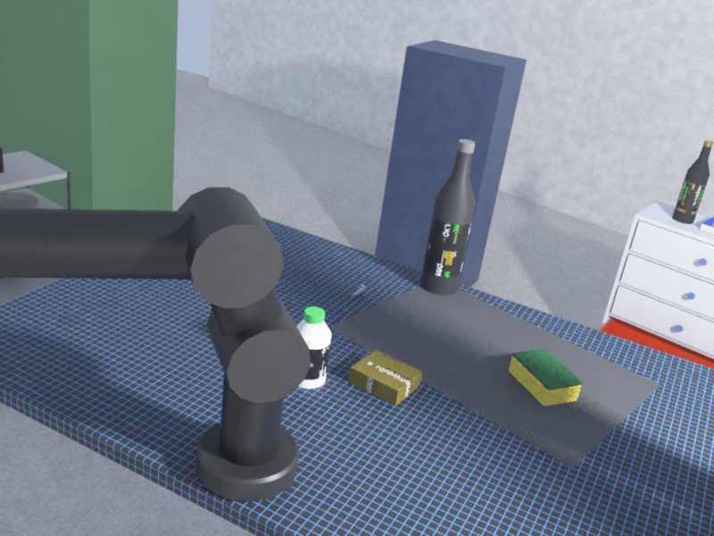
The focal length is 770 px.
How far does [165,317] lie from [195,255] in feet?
1.847

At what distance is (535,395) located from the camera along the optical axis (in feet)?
4.020

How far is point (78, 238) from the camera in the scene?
79.7cm

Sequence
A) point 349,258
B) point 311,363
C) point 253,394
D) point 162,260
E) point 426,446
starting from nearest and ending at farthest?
point 162,260 → point 253,394 → point 426,446 → point 311,363 → point 349,258

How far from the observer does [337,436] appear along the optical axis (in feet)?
3.535

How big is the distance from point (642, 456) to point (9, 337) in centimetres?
97.2

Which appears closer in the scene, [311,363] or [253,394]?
[253,394]

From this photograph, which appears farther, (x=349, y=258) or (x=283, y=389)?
(x=349, y=258)

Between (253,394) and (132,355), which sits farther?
(132,355)

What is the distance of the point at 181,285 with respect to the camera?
141.4 centimetres

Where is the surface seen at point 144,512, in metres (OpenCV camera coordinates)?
(-0.590, 0.677, 2.135)

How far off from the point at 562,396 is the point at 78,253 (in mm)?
771

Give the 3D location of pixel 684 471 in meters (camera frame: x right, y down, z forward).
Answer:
(0.470, 0.292, 1.108)

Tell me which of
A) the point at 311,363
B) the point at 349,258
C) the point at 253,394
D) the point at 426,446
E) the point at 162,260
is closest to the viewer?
the point at 162,260

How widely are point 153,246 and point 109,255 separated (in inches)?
1.84

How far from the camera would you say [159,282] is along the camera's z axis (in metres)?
1.412

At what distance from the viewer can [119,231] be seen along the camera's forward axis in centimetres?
80.1

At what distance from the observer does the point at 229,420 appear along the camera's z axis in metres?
0.926

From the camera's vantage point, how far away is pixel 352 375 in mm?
1192

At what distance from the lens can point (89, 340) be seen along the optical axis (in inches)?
47.72

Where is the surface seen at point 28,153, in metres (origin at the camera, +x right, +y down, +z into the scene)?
(-1.108, -0.386, 2.595)

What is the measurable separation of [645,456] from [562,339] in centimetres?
32.7

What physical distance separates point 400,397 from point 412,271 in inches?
18.74
